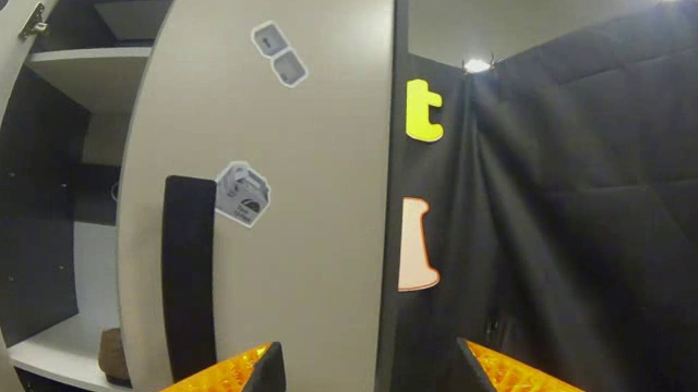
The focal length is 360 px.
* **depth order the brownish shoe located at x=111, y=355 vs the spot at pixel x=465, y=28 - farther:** The spot at pixel x=465, y=28
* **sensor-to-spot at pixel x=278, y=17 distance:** 0.246 m
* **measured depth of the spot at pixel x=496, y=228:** 1.169 m
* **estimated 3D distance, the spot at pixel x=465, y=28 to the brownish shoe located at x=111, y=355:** 1.578 m
